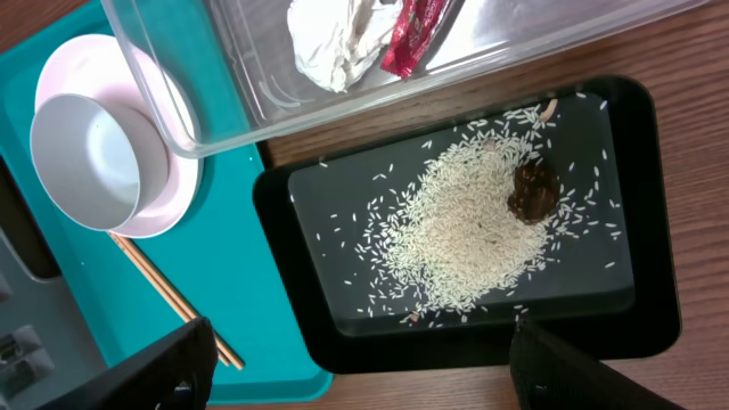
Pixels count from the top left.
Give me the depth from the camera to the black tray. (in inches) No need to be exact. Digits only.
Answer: 11
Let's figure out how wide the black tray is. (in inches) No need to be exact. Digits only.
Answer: 8
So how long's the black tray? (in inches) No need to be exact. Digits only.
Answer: 11
